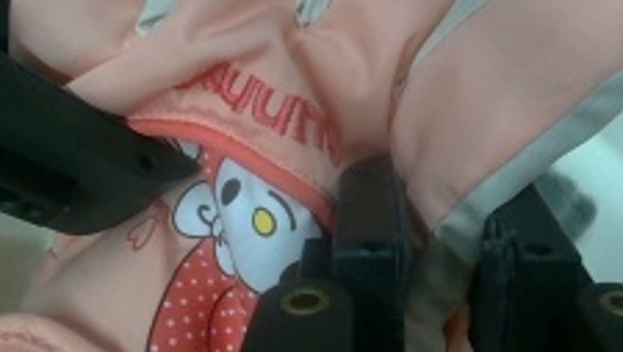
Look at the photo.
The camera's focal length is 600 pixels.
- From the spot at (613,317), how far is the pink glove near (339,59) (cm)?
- About 5.1 cm apart.
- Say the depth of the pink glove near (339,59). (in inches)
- I'd say 3.5 in.
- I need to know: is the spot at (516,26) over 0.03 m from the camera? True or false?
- True.
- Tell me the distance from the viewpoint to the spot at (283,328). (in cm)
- I'd estimate 6.5 cm.
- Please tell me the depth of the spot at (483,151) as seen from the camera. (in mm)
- 82 mm from the camera.
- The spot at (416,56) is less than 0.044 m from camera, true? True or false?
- False.
